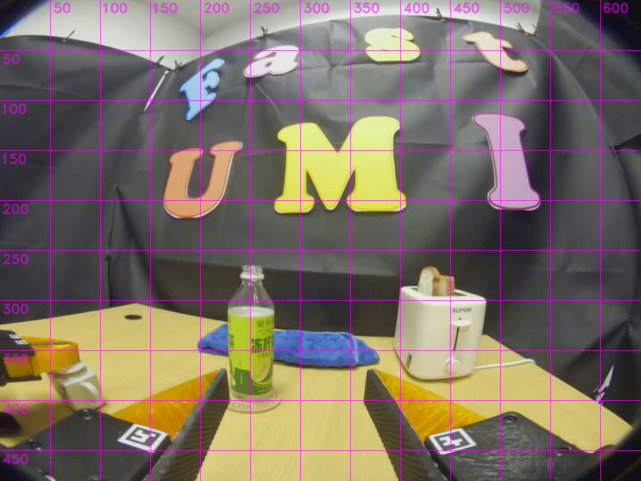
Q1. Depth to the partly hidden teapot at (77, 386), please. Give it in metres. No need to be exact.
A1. Approximately 0.17 meters.

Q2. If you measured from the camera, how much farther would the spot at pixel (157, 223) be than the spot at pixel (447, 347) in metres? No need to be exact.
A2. Approximately 0.48 meters.

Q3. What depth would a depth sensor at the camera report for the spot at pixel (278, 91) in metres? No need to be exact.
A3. Approximately 0.86 meters.

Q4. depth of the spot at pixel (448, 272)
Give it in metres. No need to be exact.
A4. Approximately 0.64 meters.

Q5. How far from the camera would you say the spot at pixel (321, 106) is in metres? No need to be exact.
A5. Approximately 0.79 meters.

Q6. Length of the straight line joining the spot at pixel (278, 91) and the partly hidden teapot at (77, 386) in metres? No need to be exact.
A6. Approximately 1.04 meters.

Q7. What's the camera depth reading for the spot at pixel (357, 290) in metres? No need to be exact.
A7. Approximately 0.69 meters.

